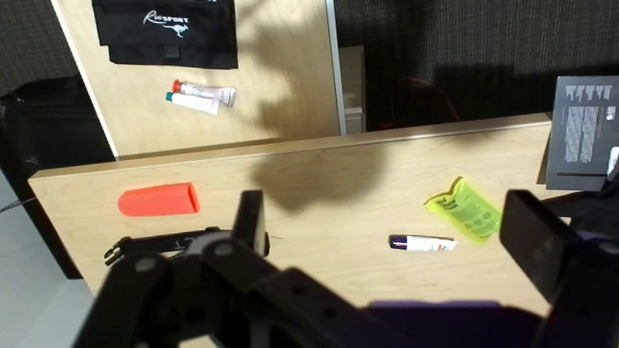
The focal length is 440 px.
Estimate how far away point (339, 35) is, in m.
1.223
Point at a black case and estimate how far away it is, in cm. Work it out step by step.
Pixel: (165, 20)
Opposite edges: (95, 19), (234, 26)
Span in the image = sqrt((234 - 95)^2 + (26 - 19)^2) = 139 px
Actual span ≈ 16.9 cm
Distance from the camera = focal length * actual span / span in the image = 440 * 16.9 / 139 = 53.5 cm
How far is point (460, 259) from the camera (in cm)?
59.8
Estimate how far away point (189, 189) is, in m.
0.573
